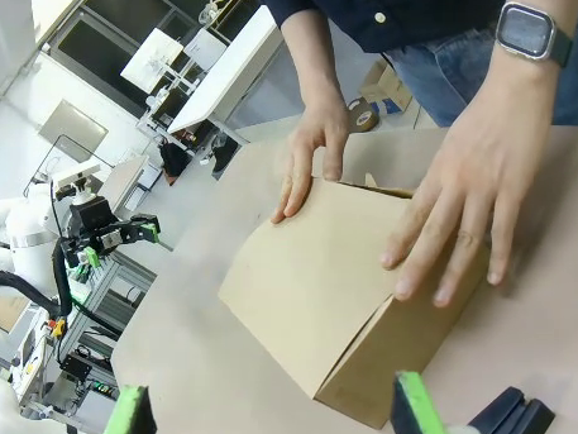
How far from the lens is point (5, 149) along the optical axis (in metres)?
4.912

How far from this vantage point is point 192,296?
2.660 feet

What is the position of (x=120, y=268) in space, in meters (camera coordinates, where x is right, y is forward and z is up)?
(-0.935, 2.413, -0.281)

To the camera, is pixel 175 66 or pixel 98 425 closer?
pixel 98 425

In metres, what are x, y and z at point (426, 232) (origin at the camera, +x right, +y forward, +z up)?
(0.099, 0.318, -0.010)

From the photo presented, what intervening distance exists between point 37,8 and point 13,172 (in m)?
2.151

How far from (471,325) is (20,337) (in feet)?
10.990

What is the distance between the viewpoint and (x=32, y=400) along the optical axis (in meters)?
1.959

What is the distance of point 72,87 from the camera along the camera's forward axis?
17.446 ft

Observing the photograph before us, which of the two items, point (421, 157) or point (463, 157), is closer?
point (463, 157)

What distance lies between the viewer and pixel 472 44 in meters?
0.520

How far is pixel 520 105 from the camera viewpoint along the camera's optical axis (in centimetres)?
29.9

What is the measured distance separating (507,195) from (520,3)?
148 mm

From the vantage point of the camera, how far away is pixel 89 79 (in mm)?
5414

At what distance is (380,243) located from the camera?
1.227ft

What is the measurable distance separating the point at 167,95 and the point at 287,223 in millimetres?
4246

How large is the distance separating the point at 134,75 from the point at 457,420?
187.36 inches

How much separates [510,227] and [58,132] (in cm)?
592.3

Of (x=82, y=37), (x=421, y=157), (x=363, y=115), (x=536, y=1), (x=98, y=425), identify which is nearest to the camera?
(x=536, y=1)

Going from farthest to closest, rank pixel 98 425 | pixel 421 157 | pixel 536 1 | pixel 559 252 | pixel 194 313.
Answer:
pixel 98 425 → pixel 194 313 → pixel 421 157 → pixel 559 252 → pixel 536 1

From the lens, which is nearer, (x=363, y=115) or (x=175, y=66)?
(x=363, y=115)

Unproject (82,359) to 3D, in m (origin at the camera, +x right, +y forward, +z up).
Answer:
(-0.966, 1.919, -0.663)

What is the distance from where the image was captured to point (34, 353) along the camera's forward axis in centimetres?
214.0
